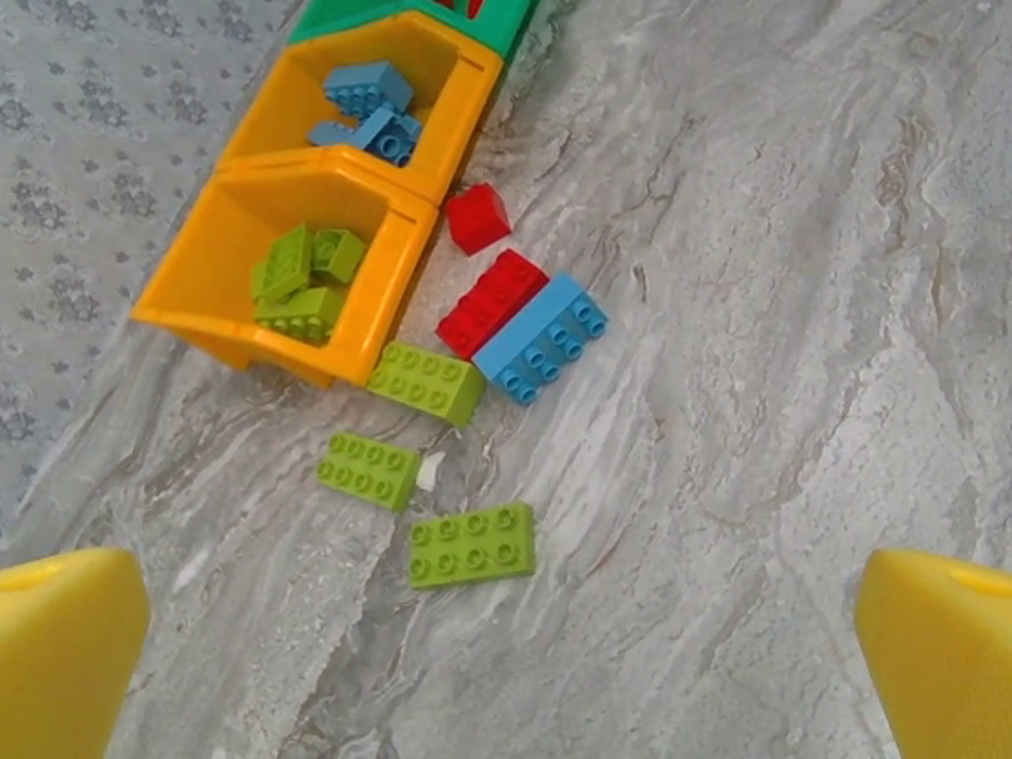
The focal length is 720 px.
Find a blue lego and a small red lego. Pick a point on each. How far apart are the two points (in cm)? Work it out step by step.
Blue lego: pixel (546, 334), depth: about 34.7 cm
Small red lego: pixel (476, 219), depth: about 42.6 cm
Offset across the image: about 7.5 cm
Depth offset = 42.6 - 34.7 = 7.9 cm
Total distance = sqrt(offset across the image^2 + depth offset^2) = sqrt(7.5^2 + 7.9^2) = 10.9 cm
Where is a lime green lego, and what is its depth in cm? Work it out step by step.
Pixel: (485, 544)
Opposite edges: (467, 514), (476, 581)
Size in pixels = sqrt((476 - 467)^2 + (581 - 514)^2) = 68 px
Real size: about 3.0 cm
Distance from the camera = focal length * real size / size in pixels = 720 * 3.0 / 68 = 31.8 cm
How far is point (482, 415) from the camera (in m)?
0.378
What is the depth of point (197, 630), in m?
0.412
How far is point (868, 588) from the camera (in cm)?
9.1
